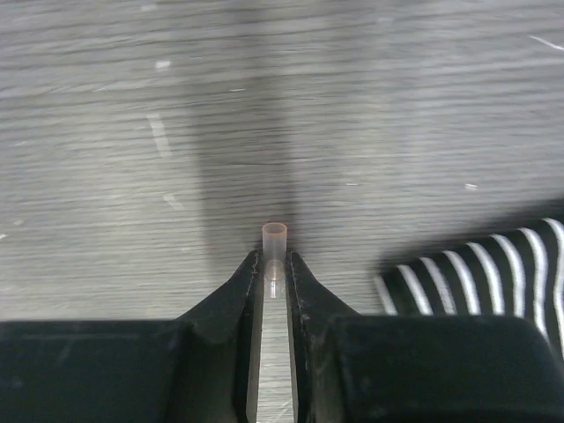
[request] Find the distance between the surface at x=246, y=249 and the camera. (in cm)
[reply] 14.9cm
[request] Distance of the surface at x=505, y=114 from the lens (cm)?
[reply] 12.5cm
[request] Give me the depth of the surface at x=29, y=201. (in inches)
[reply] 5.5in
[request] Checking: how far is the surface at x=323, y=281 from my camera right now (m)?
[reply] 0.156m
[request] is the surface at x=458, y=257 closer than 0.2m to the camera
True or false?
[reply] True
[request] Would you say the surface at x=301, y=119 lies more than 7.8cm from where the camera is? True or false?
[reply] True
